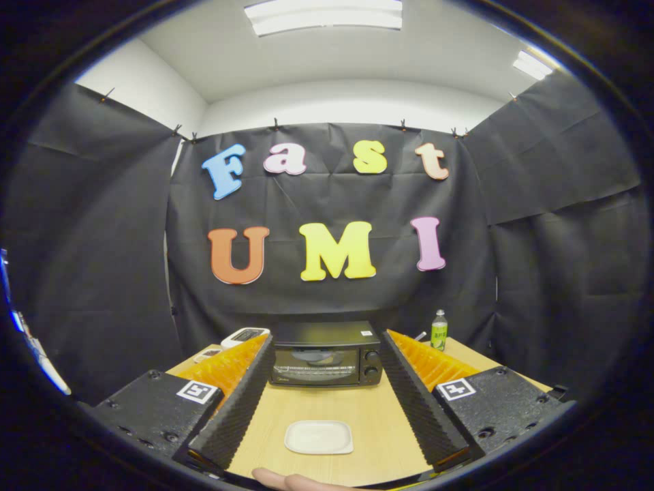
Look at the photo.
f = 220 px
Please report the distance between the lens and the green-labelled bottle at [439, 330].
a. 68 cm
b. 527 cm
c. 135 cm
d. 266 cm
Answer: a
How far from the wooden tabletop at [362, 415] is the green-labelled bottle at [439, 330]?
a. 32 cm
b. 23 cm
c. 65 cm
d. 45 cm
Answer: d
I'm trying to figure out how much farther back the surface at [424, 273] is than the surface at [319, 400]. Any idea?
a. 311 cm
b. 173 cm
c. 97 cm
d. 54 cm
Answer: d
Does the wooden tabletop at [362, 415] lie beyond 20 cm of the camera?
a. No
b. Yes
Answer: b
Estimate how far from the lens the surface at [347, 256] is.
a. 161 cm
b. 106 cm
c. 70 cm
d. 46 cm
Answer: b
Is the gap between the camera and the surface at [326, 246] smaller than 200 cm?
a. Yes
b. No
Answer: a
